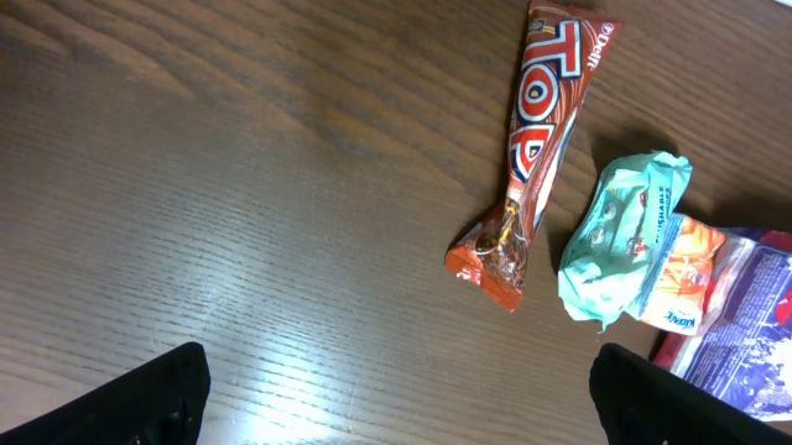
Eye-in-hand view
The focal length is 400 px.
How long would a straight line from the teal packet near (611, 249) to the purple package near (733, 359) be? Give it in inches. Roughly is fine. Roughly 5in in a straight line.
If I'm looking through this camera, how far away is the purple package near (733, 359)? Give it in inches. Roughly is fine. The purple package near (733, 359) sits about 11in away.
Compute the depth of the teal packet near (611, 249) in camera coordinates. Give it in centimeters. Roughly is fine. Close to 25cm.
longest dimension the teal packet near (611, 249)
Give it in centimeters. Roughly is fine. About 11cm.
